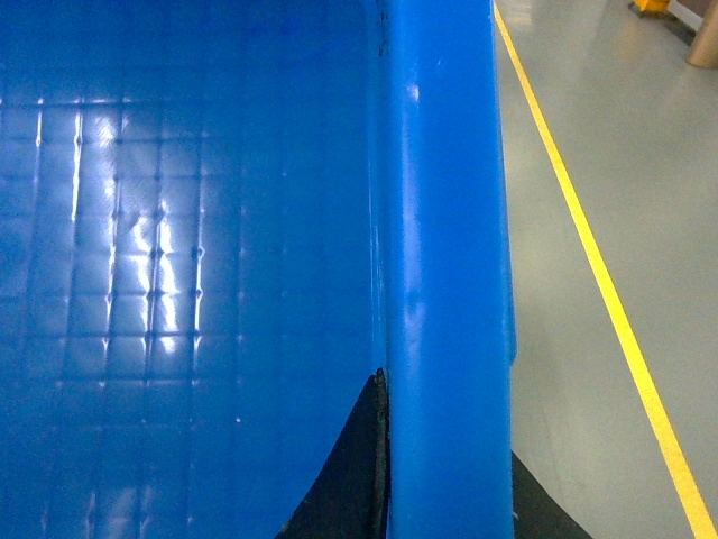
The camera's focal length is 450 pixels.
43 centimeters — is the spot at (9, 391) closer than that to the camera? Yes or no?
yes
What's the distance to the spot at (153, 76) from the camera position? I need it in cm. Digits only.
24.1
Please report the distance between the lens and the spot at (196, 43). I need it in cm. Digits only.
24.6
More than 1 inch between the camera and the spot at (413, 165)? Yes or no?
yes
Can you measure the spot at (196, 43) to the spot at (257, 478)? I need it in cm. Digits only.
23.0
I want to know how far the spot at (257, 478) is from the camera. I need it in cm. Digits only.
20.8
